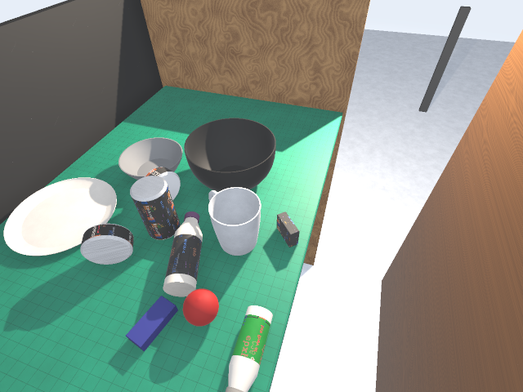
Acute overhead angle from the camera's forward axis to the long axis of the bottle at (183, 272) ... 1°
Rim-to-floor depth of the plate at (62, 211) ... 1.2 centimetres
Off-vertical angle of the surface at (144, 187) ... 90°
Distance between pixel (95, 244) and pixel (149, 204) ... 11.3 centimetres
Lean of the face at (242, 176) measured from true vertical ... 3°
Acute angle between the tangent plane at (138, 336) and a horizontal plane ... 0°
